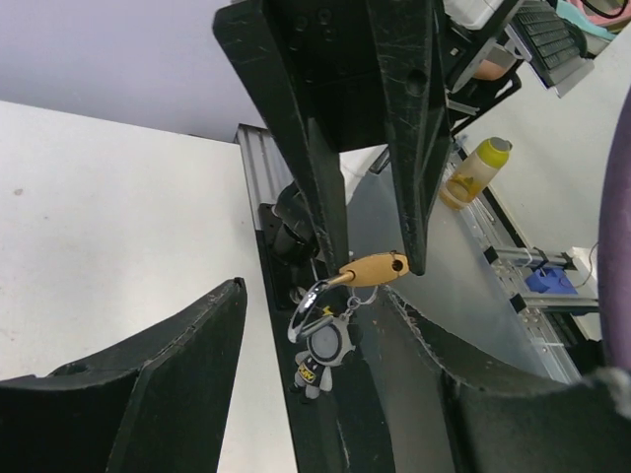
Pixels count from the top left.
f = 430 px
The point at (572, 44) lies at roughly 81.3 centimeters from the camera.
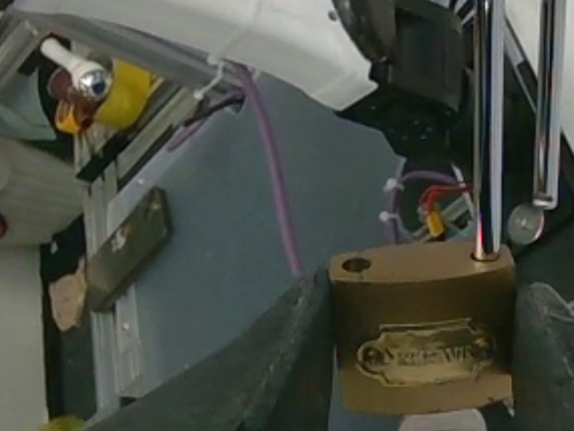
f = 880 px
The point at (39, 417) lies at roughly 269.8 centimeters from the camera.
